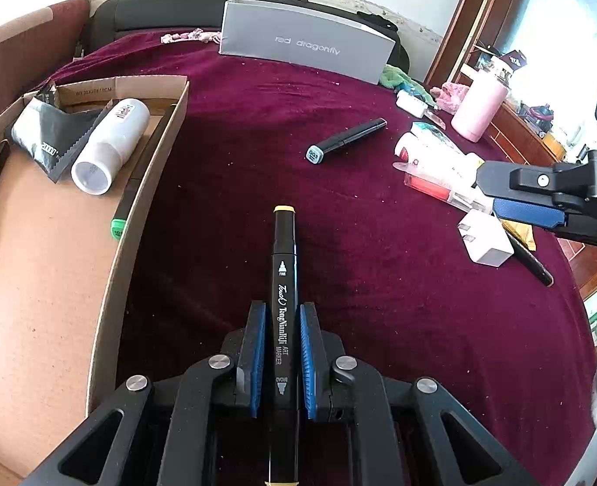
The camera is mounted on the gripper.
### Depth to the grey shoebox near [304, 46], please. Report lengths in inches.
13.7 inches

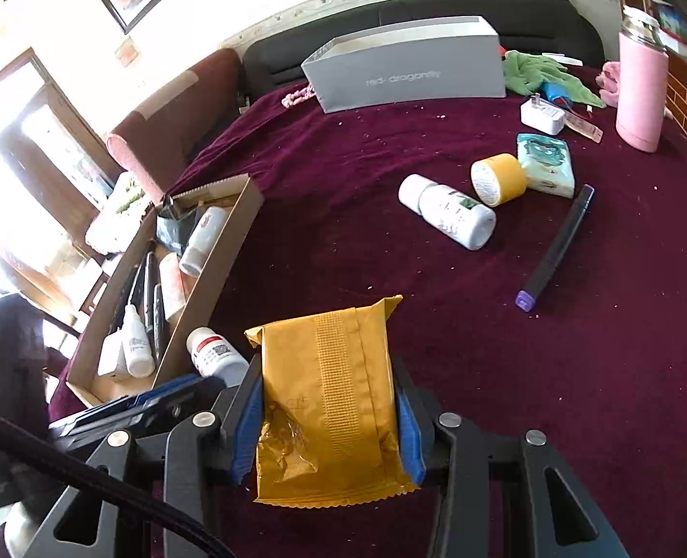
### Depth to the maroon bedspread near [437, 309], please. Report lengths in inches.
7.6 inches

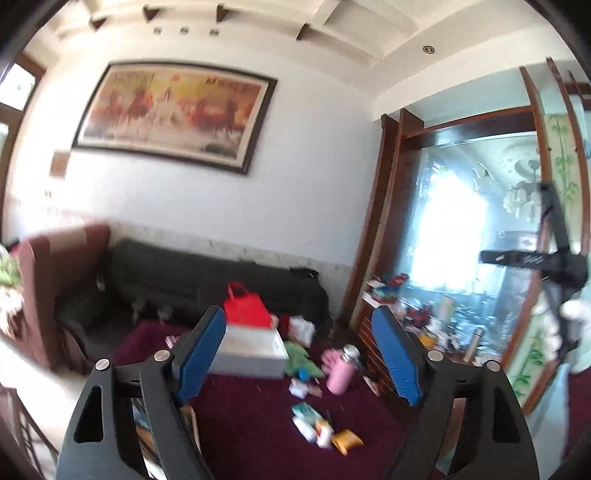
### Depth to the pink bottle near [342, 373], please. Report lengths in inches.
26.1 inches

